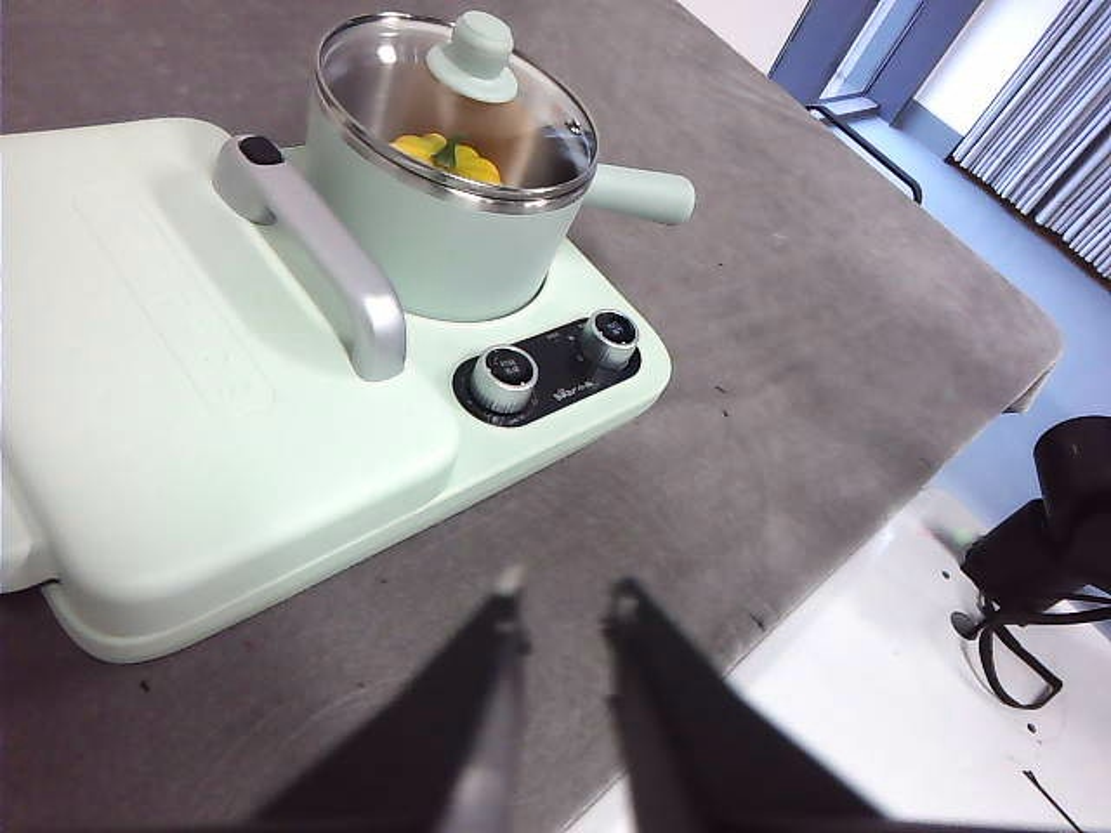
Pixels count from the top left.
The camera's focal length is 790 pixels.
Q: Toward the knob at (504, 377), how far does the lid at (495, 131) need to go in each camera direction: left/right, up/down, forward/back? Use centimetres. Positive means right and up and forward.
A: [0.5, -13.1, -0.7]
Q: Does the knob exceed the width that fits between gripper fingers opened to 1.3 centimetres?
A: Yep
